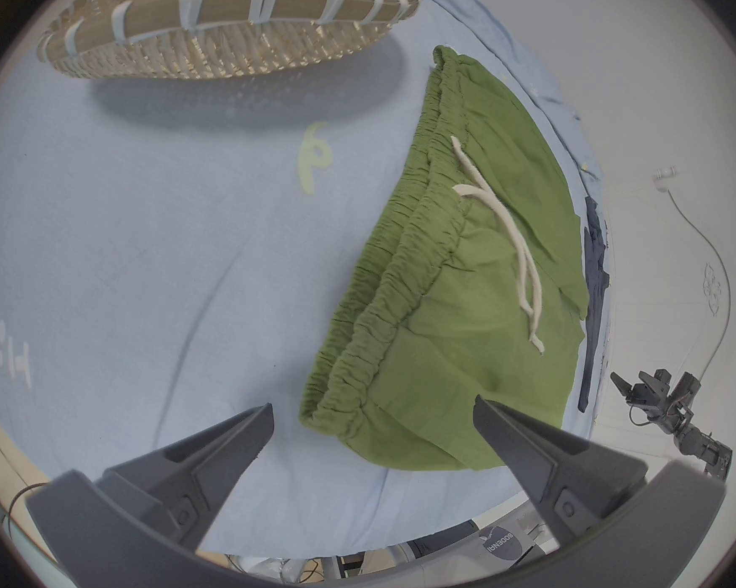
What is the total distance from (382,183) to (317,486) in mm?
203

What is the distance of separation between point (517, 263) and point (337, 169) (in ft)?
0.47

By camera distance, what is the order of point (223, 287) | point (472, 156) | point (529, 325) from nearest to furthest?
point (223, 287) → point (472, 156) → point (529, 325)

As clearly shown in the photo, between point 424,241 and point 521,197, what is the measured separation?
175 mm

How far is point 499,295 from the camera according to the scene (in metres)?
0.13

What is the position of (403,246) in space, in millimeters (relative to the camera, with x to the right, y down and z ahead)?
(19, -25, 113)

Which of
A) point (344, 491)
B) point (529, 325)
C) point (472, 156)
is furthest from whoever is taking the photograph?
point (529, 325)

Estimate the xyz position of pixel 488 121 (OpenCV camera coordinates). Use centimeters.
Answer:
(12.0, -17.4, 16.5)

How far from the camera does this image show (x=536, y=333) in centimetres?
21.4

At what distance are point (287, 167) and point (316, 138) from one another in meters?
0.03

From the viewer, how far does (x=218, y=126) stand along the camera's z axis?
0.297ft

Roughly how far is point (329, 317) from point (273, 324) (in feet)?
0.10

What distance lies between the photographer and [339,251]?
12.3 centimetres

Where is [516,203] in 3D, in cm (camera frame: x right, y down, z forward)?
(15.3, -9.5, 18.9)

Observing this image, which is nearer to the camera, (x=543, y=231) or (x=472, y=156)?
(x=472, y=156)

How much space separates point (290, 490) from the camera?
100 mm

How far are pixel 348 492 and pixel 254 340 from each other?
0.12 metres

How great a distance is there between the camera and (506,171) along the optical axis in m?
0.17

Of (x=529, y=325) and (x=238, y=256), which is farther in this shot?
(x=529, y=325)

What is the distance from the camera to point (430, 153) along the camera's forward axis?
0.14 metres

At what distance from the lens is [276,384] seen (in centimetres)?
10.3

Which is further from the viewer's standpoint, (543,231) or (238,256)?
(543,231)

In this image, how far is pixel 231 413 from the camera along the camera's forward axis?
0.09 meters
